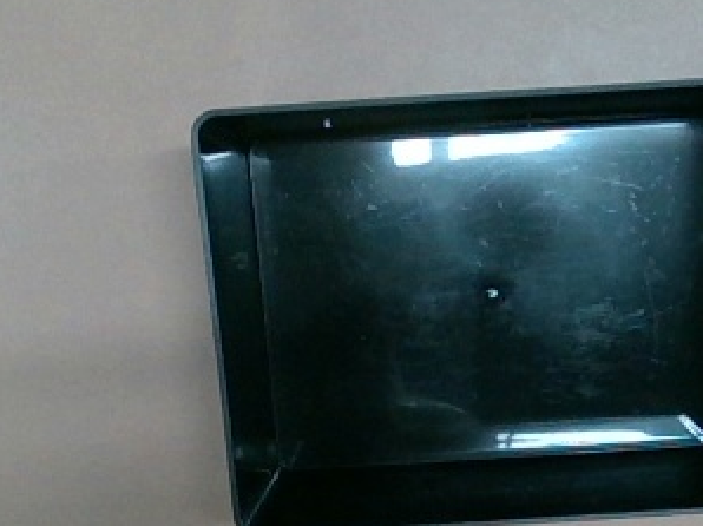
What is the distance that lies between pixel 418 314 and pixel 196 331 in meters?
0.15

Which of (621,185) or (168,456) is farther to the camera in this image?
(168,456)

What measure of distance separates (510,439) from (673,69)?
259 millimetres

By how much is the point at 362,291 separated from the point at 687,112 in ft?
0.76

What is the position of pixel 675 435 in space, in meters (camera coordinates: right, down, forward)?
(0.218, 0.115, 0.588)

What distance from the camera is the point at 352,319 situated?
1.986ft

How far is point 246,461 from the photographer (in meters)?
0.54

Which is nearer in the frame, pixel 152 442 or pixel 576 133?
pixel 576 133

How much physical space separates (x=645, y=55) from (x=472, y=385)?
0.24m

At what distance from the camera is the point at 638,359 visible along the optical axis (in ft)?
1.93

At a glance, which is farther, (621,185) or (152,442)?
(152,442)

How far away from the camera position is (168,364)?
2.038 ft

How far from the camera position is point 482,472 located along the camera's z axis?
579 millimetres

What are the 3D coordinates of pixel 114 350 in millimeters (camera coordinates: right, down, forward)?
(-157, 59, 623)

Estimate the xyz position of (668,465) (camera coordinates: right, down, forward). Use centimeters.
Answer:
(20.2, 12.8, 55.6)

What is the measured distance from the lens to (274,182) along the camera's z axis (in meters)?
0.60

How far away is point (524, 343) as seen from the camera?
0.60 metres

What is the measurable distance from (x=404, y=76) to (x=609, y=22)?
0.13 m

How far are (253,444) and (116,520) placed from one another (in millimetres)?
145

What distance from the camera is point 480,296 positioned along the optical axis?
0.60 meters

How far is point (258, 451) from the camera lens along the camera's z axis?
56.7 cm
